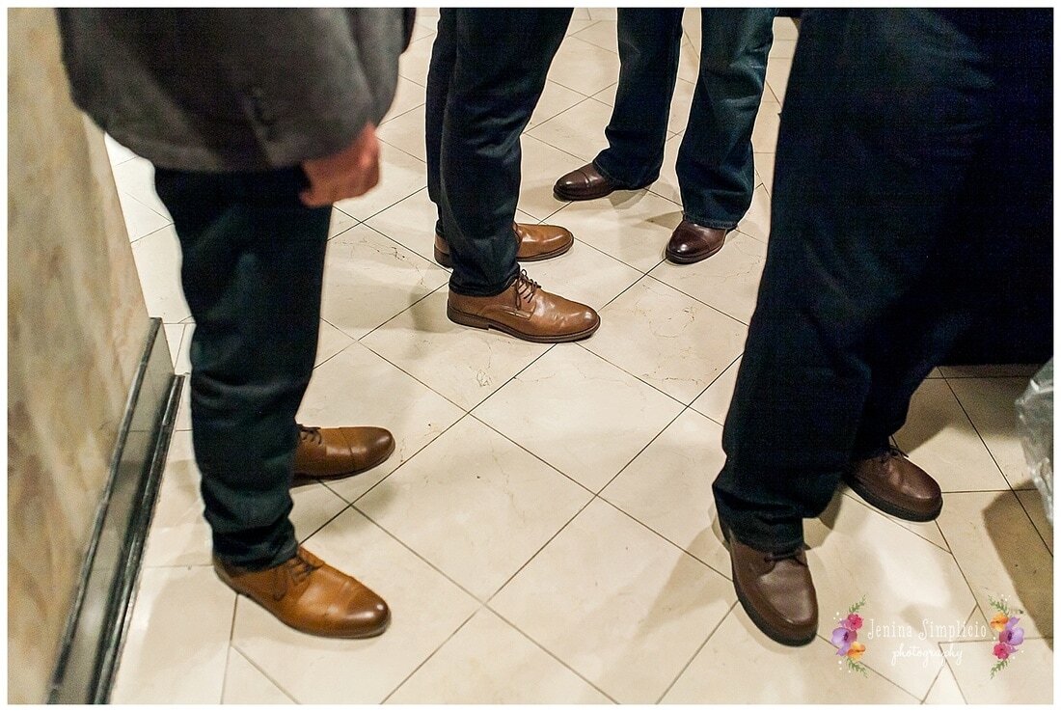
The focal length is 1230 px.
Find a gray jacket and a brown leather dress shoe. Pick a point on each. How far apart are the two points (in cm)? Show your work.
Gray jacket: pixel (234, 81), depth ≈ 148.6 cm
Brown leather dress shoe: pixel (311, 597), depth ≈ 201.6 cm
Difference across the image ≈ 72.9 cm
Depth difference = 201.6 − 148.6 = 53.0 cm
Total distance = √(difference across the image² + depth difference²) = √(72.9² + 53.0²) = 90.1 cm
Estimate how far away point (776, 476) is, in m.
2.006
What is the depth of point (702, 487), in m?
2.320
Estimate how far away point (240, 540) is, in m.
1.969
